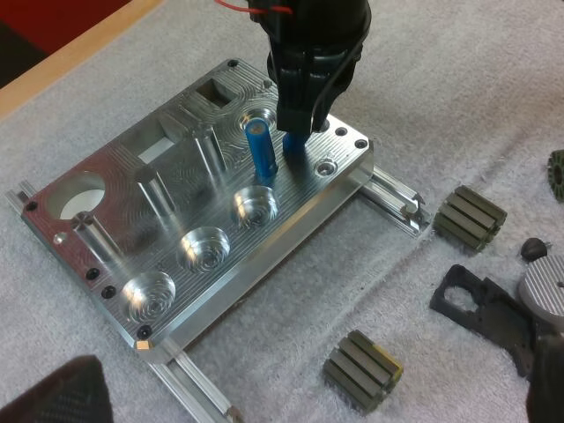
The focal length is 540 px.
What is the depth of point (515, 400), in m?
0.359
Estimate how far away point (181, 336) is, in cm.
37.2
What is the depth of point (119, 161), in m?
0.445
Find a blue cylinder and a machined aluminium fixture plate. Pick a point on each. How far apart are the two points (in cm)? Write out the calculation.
Blue cylinder: pixel (257, 132), depth ≈ 38.5 cm
Machined aluminium fixture plate: pixel (185, 229), depth ≈ 40.0 cm
Offset across the image ≈ 8.9 cm
Depth offset = 40.0 - 38.5 = 1.5 cm
Straight-line distance = √(offset across the image² + depth offset²) = √(8.9² + 1.5²) = 9.0 cm
